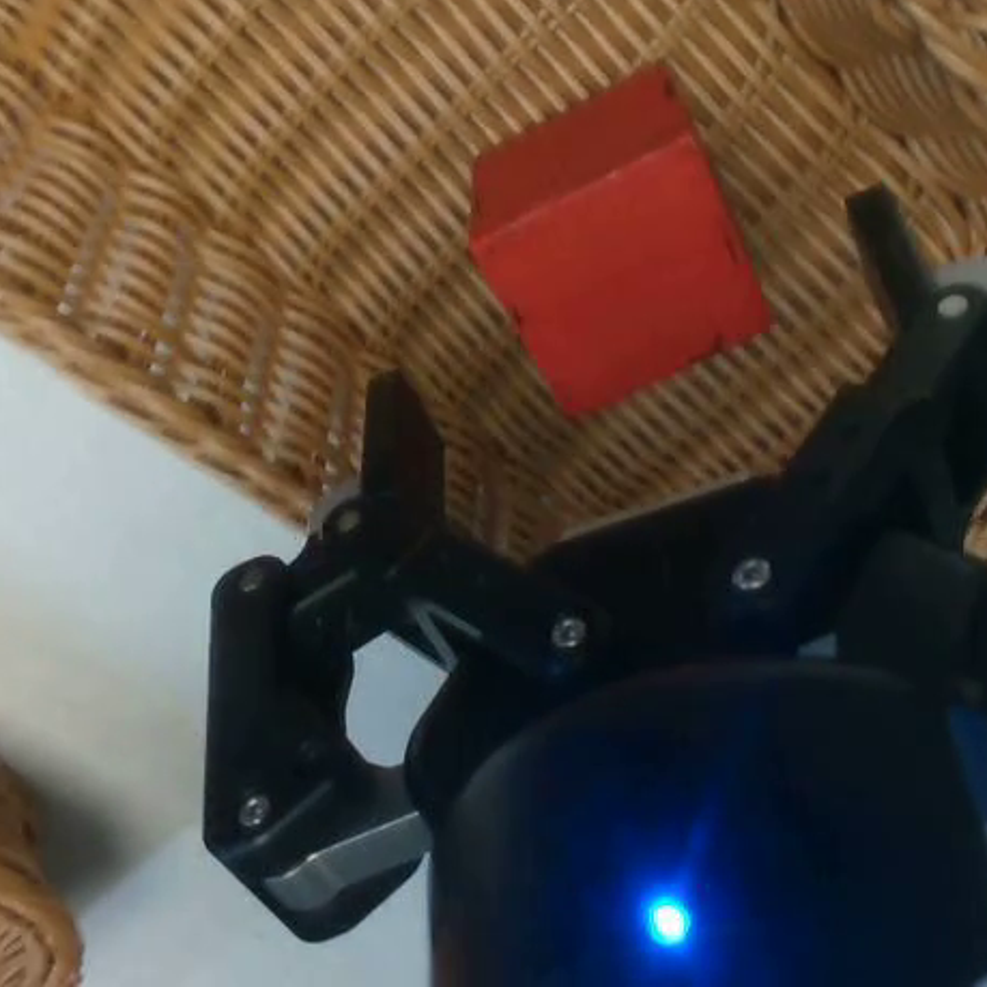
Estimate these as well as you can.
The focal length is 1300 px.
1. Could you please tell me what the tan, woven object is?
A wicker basket
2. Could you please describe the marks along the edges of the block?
The block's edges have small, dark, worn-looking marks.
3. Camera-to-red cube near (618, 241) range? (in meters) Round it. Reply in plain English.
Looking through the camera, the red cube near (618, 241) is about 0.26 m away.
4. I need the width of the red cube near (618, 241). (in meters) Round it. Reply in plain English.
The width across the red cube near (618, 241) works out to 0.05 m.
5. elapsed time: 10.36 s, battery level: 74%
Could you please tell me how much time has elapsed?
10.36 s
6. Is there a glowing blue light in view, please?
Yes, there is
